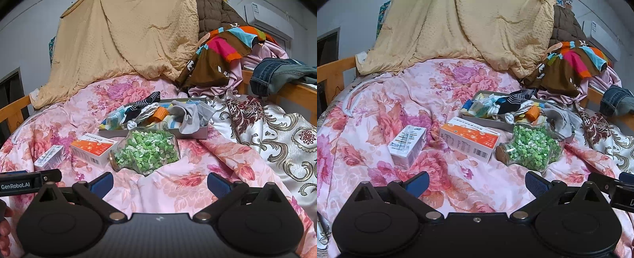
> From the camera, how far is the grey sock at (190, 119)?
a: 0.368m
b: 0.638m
a: 0.368m
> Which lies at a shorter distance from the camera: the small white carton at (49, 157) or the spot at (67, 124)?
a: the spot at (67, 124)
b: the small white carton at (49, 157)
b: the small white carton at (49, 157)
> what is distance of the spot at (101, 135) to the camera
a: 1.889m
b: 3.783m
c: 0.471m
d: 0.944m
c: 0.471m
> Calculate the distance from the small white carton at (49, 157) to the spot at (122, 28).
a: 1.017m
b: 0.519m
a: 1.017m
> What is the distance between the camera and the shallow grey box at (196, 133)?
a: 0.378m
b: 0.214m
a: 0.378m
